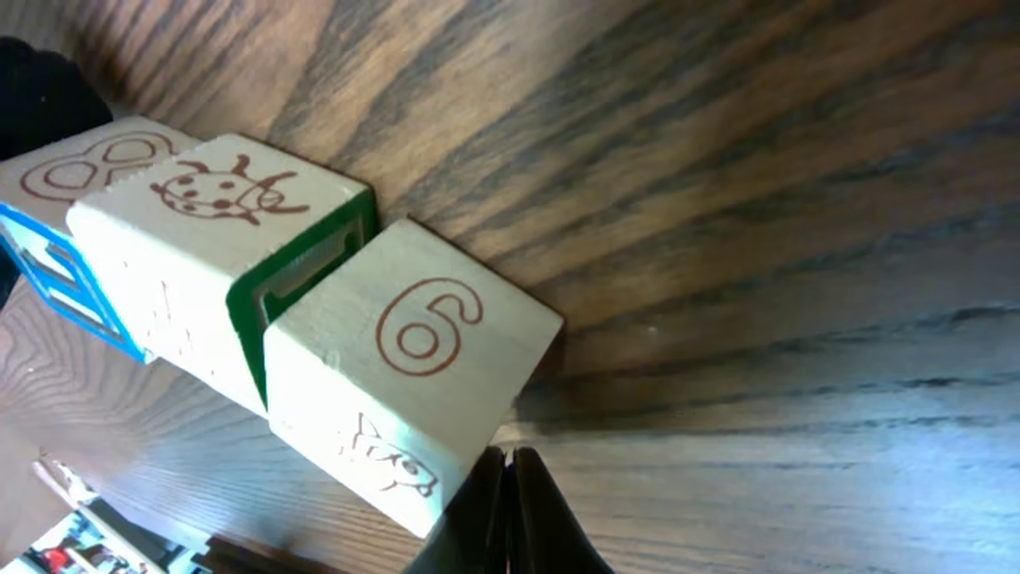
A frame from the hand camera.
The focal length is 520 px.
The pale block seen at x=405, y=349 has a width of 31 millimetres.
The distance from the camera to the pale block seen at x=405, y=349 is 69 millimetres.
